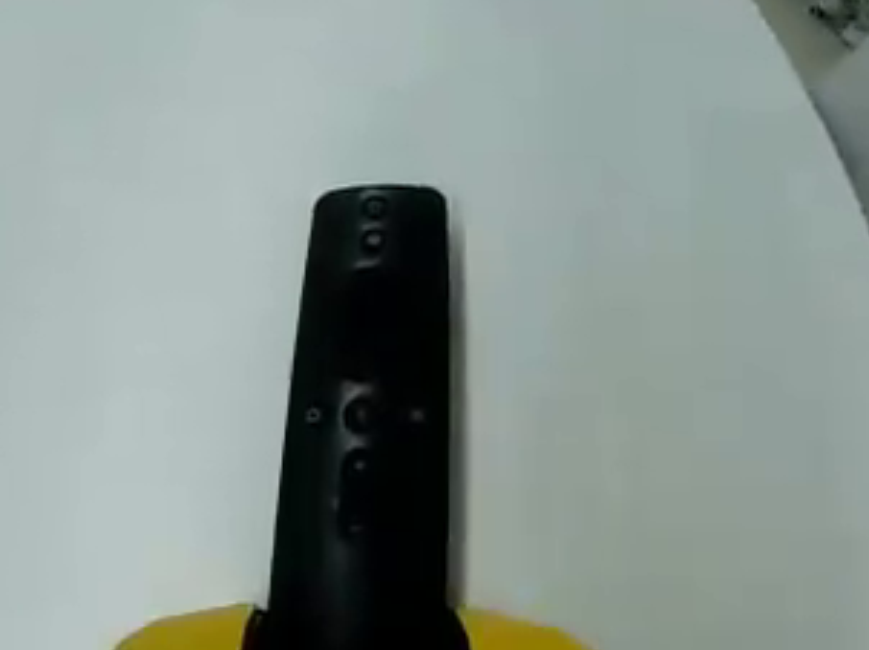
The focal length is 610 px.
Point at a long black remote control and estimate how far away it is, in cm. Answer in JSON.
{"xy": [349, 645], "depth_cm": 9.9}
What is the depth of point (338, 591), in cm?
10.4
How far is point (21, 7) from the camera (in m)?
0.259
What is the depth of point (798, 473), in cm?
13.5
